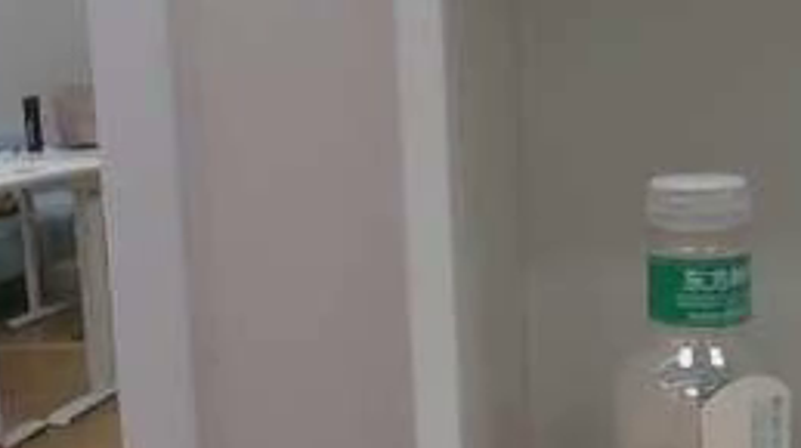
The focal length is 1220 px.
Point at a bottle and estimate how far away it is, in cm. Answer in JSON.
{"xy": [706, 434], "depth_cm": 46.3}
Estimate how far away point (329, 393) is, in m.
0.760
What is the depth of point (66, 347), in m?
4.488
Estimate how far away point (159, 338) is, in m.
0.764
